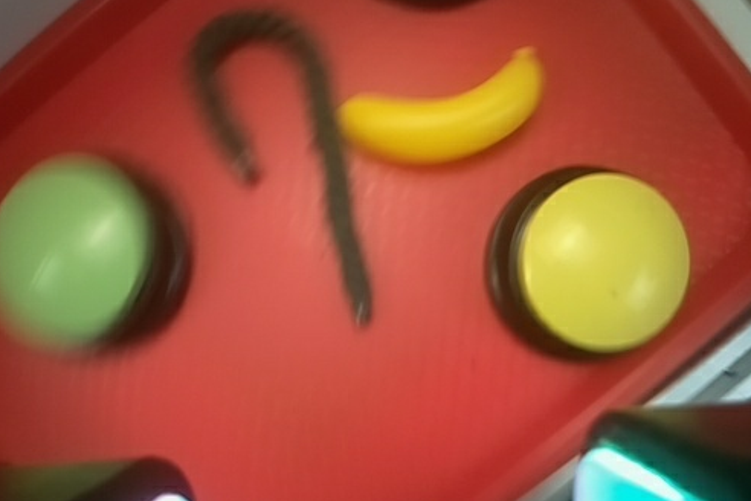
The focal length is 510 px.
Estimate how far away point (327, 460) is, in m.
0.238
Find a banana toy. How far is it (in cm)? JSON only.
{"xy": [444, 112], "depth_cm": 21.8}
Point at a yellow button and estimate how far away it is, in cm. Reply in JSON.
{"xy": [600, 260], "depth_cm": 20.3}
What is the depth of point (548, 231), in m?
0.205
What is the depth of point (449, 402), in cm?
23.7
